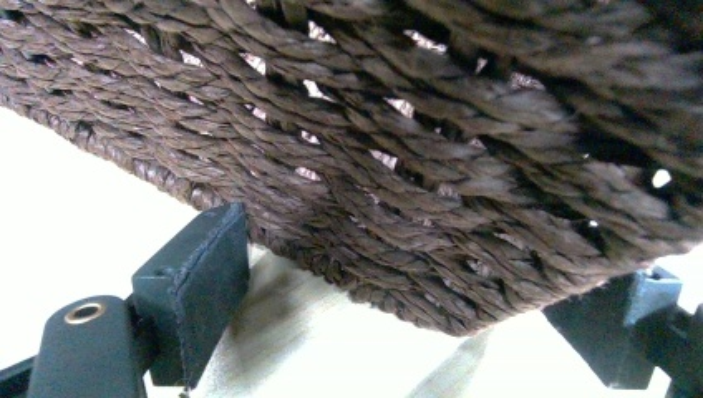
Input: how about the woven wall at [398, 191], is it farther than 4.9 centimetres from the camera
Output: Yes.
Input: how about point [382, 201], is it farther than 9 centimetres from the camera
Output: No.
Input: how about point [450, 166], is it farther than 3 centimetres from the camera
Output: Yes.
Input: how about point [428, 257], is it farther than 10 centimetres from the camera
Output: No.
